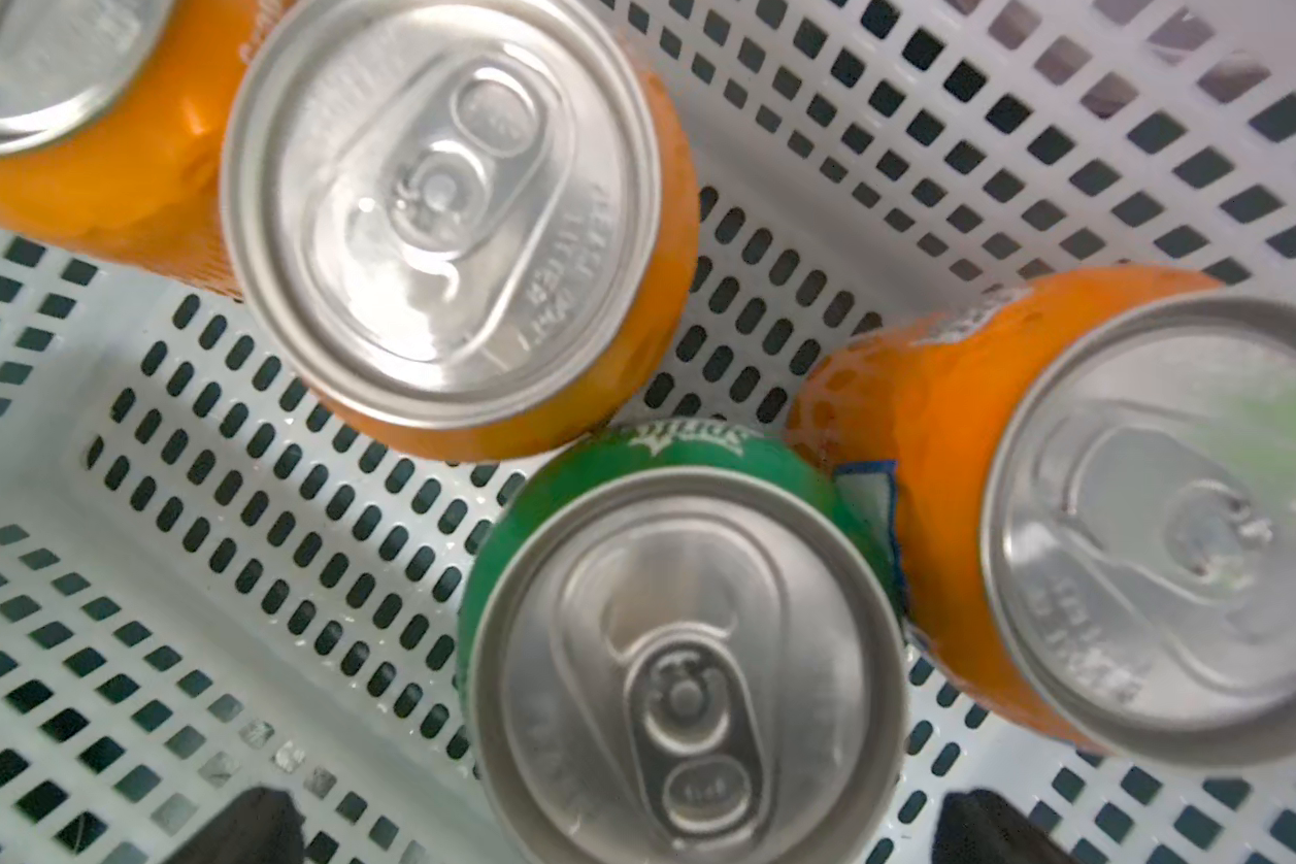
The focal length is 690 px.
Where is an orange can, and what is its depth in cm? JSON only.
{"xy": [462, 188], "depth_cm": 8.8}
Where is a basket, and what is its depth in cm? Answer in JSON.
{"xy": [15, 584], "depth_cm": 18.0}
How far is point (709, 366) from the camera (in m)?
0.206
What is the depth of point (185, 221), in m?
0.107
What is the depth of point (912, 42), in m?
0.156
